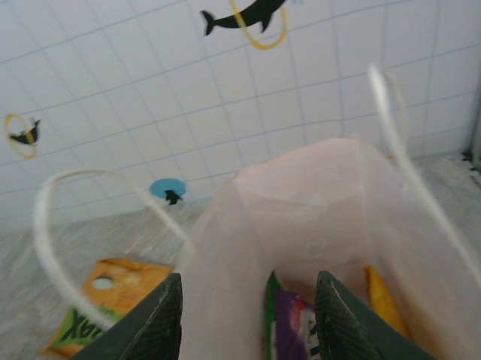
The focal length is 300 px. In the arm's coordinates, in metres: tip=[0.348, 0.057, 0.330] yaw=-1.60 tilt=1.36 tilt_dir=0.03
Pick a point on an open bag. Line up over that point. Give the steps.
Open bag: at (316, 195)
Where the gripper would land: below the picture
Error right in the picture ≈ 0.033 m
Error up in the picture ≈ 0.145 m
Picture right, in the arm's axes = (cos(yaw), sin(yaw)) = (cos(-1.60), sin(-1.60)) = (-0.029, -1.000)
Picture up, in the arm's axes = (-sin(yaw), cos(yaw)) = (1.000, -0.029)
Move = error right × picture right + error up × picture up = 0.033 × (-0.029, -1.000) + 0.145 × (1.000, -0.029) = (0.144, -0.037) m
New position = tip + move = (0.348, 0.057) + (0.144, -0.037) = (0.492, 0.020) m
Distance to move = √(0.144² + (-0.037)²) = 0.149 m
Lined up before the move (within 0.02 m)? 0.149 ≥ 0.02, so no
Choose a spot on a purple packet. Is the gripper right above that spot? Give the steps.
Purple packet: at (294, 322)
Where the gripper would land: below the picture
Error right in the picture ≈ -0.015 m
Error up in the picture ≈ 0.089 m
Picture right, in the arm's axes = (cos(yaw), sin(yaw)) = (cos(-1.60), sin(-1.60)) = (-0.029, -1.000)
Picture up, in the arm's axes = (-sin(yaw), cos(yaw)) = (1.000, -0.029)
Move = error right × picture right + error up × picture up = -0.015 × (-0.029, -1.000) + 0.089 × (1.000, -0.029) = (0.089, 0.012) m
New position = tip + move = (0.348, 0.057) + (0.089, 0.012) = (0.437, 0.069) m
Distance to move = √(0.089² + 0.012²) = 0.090 m
Lined up (within 0.02 m)? 0.090 ≥ 0.02, so no
